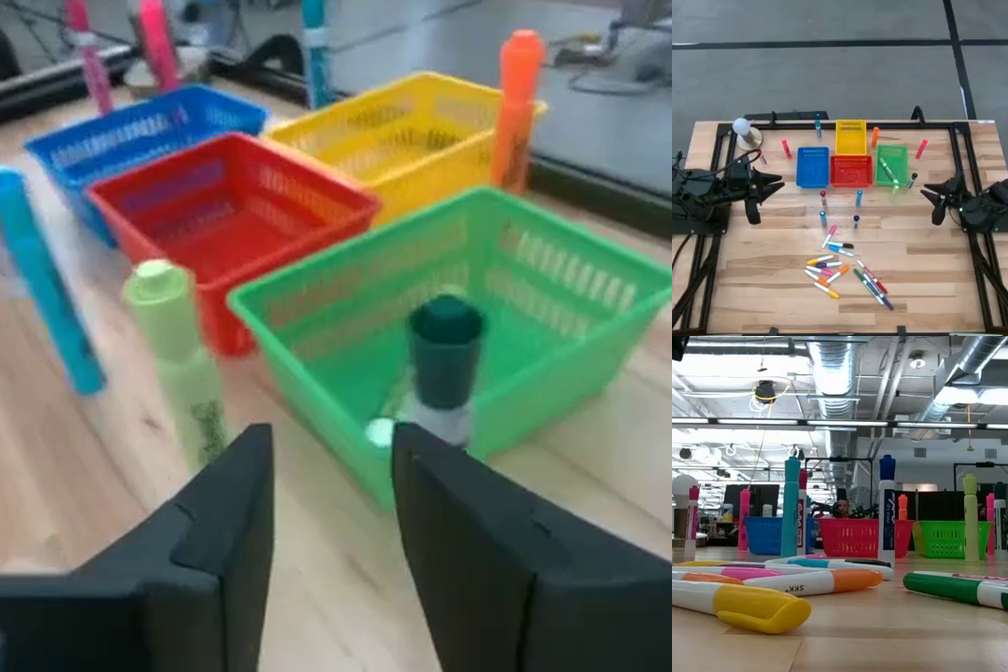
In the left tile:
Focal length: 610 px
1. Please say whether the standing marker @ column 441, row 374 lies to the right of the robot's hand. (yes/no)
Yes
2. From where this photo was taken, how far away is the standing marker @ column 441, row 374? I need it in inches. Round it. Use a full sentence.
The standing marker @ column 441, row 374 lies at roughly 6 in from the camera.
